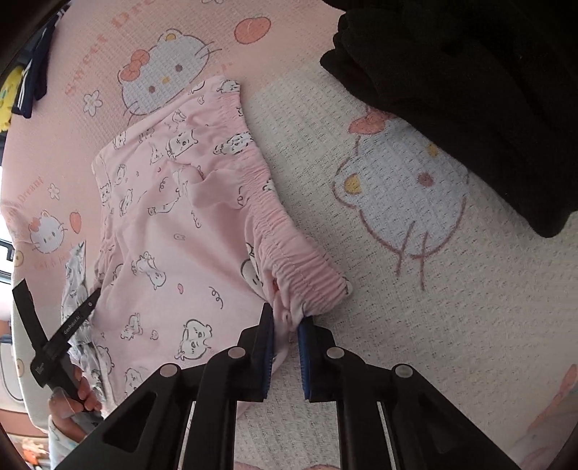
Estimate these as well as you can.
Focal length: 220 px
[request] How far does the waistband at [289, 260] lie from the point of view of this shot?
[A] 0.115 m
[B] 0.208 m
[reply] A
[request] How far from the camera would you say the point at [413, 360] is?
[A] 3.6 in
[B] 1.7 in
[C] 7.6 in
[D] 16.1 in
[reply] A
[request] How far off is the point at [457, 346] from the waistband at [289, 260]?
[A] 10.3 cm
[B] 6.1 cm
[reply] A
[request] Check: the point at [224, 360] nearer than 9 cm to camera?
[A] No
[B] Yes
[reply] B
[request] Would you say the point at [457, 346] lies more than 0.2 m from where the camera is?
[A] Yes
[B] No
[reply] B
